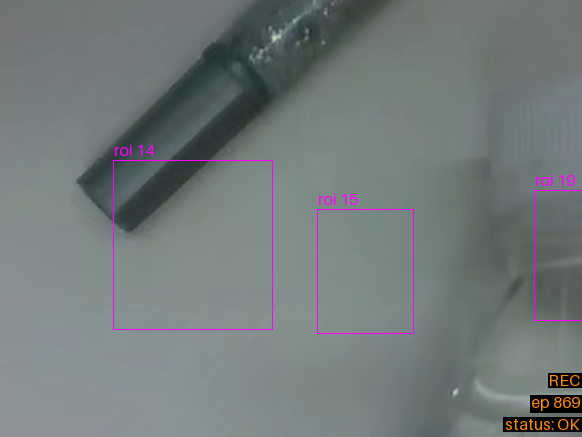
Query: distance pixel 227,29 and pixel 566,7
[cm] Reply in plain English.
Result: Just about 6 cm.
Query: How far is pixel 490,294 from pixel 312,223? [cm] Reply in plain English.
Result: About 3 cm.
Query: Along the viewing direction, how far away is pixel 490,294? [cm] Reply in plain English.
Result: I'd estimate 20 cm.
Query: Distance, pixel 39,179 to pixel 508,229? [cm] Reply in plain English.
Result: Just about 8 cm.
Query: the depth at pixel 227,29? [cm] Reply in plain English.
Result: About 20 cm from the camera.
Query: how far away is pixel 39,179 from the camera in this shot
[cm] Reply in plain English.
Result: Roughly 21 cm from the viewpoint.
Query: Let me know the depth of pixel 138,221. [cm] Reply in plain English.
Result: It's roughly 20 cm from the lens.
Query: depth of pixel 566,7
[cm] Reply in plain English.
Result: Depth: 21 cm.
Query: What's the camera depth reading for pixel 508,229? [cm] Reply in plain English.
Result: About 19 cm from the camera.
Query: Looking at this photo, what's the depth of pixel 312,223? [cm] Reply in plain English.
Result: 20 cm or so.
